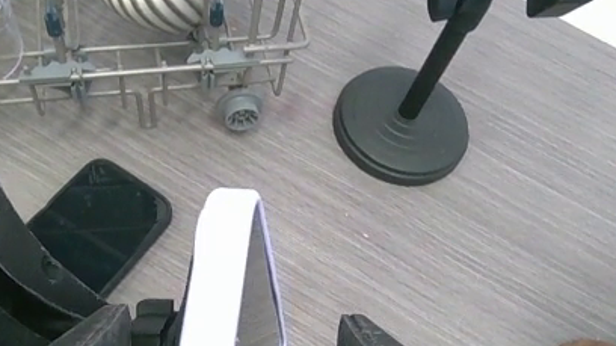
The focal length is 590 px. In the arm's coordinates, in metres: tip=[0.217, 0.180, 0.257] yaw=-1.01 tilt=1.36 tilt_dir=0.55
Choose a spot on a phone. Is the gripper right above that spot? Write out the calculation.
Phone: pixel (107, 216)
Where the gripper would land: (231, 326)
Gap right in the picture: about -0.073 m
Gap up in the picture: about 0.162 m
Picture right, in the arm's axes = (cos(yaw), sin(yaw)) = (cos(-1.01), sin(-1.01)) = (0.532, -0.847)
Picture up, in the arm's axes = (-sin(yaw), cos(yaw)) = (0.847, 0.532)
Move = gap right * picture right + gap up * picture up = -0.073 * (0.532, -0.847) + 0.162 * (0.847, 0.532) = (0.098, 0.148) m
Goal = tip + move = (0.217, 0.180) + (0.098, 0.148) = (0.315, 0.328) m
Length of the move = sqrt(0.098^2 + 0.148^2) = 0.178 m
Lined up (within 0.02 m)? 0.178 >= 0.02, so no
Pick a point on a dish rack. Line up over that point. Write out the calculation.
Dish rack: pixel (234, 58)
Where the gripper would land: (231, 326)
Gap right in the picture: about 0.008 m
Gap up in the picture: about 0.243 m
Picture right, in the arm's axes = (cos(yaw), sin(yaw)) = (cos(-1.01), sin(-1.01)) = (0.532, -0.847)
Picture up, in the arm's axes = (-sin(yaw), cos(yaw)) = (0.847, 0.532)
Move = gap right * picture right + gap up * picture up = 0.008 * (0.532, -0.847) + 0.243 * (0.847, 0.532) = (0.210, 0.122) m
Goal = tip + move = (0.217, 0.180) + (0.210, 0.122) = (0.427, 0.302) m
Length of the move = sqrt(0.210^2 + 0.122^2) = 0.243 m
Already lined up (within 0.02 m)? 0.243 >= 0.02, so no
